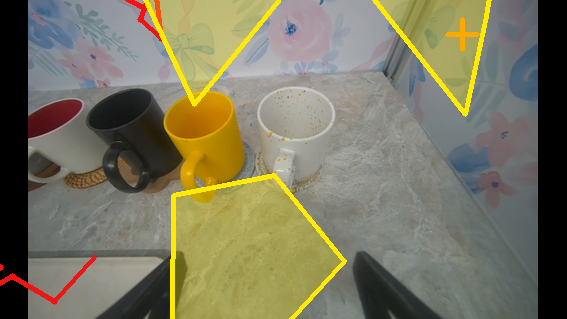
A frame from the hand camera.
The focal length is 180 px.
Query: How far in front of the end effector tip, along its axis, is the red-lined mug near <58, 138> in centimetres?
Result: 16.9 cm
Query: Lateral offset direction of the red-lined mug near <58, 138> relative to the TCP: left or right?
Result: left
